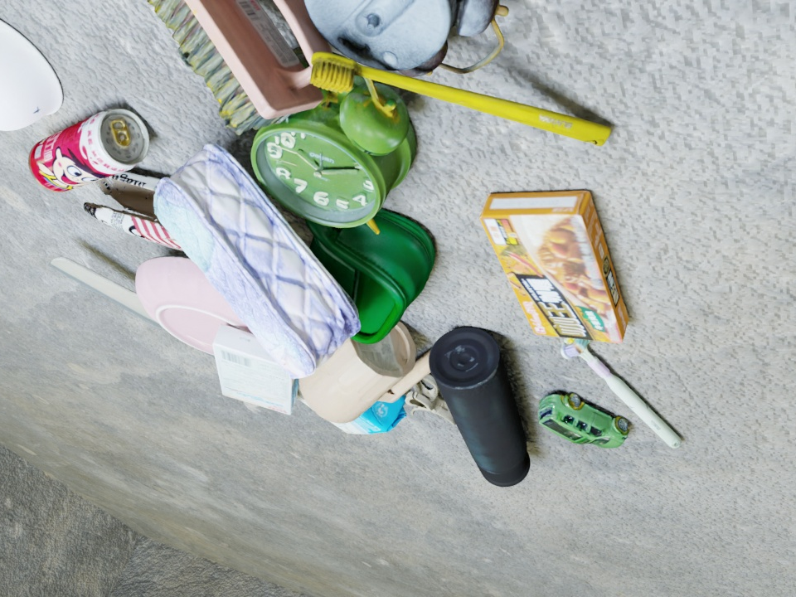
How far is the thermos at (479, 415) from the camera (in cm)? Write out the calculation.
Edge pixels: (450, 330), (523, 479)
Real size across the line of sight: about 17.5 cm
Size in the image = sqrt((523 - 450)^2 + (479 - 330)^2) = 166 px
Focal length: about 760 px
Depth = focal length * real size / size in the image = 760 * 17.5 / 166 = 80.1 cm
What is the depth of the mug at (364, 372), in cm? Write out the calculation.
Edge pixels: (302, 400), (416, 347)
Real size across the line of sight: about 13.0 cm
Size in the image = sqrt((416 - 302)^2 + (400 - 347)^2) = 126 px
Depth = focal length * real size / size in the image = 760 * 13.0 / 126 = 78.4 cm
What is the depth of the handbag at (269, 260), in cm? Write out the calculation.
Edge pixels: (179, 168), (333, 352)
Real size across the line of sight: about 19.6 cm
Size in the image = sqrt((333 - 179)^2 + (352 - 168)^2) = 240 px
Depth = focal length * real size / size in the image = 760 * 19.6 / 240 = 62.1 cm
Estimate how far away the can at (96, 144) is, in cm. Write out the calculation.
Edge pixels: (35, 178), (146, 125)
Real size across the line of sight: about 11.1 cm
Size in the image = sqrt((146 - 35)^2 + (178 - 125)^2) = 123 px
Depth = focal length * real size / size in the image = 760 * 11.1 / 123 = 68.6 cm
